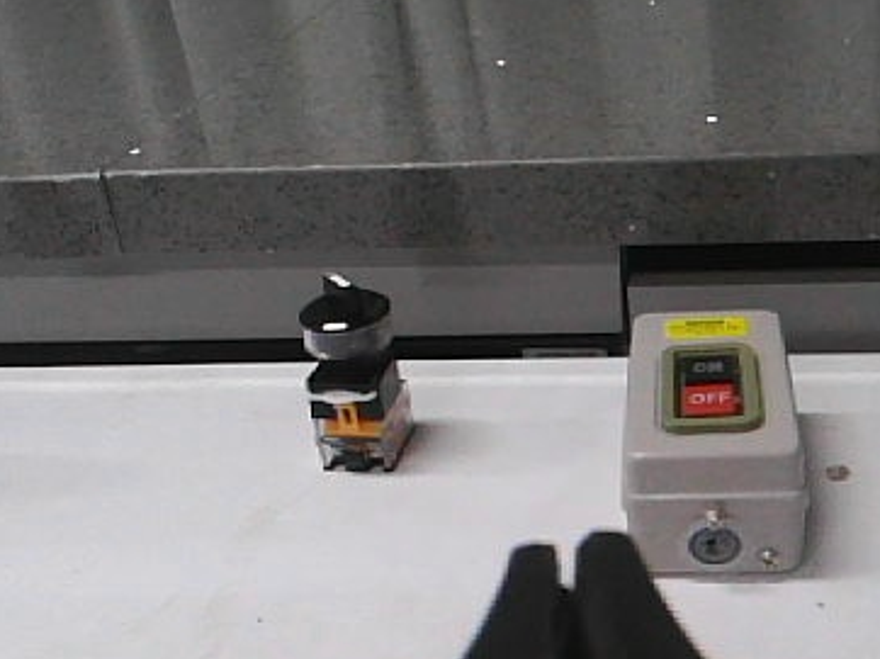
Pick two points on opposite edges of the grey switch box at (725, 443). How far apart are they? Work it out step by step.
Physical span ~ 5.6 cm
Edges: (623, 443), (800, 443)
Span in pixels = 800 - 623 = 177 px
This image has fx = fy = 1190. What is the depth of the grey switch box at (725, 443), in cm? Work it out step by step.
Depth = focal length * physical span / span in pixels = 1190 * 5.6 / 177 = 37.6 cm
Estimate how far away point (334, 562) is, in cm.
41.8
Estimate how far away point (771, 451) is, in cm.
37.2
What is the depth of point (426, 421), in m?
0.499
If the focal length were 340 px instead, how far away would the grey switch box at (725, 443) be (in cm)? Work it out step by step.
Depth = focal length * physical span / span in pixels = 340 * 5.6 / 177 = 10.8 cm
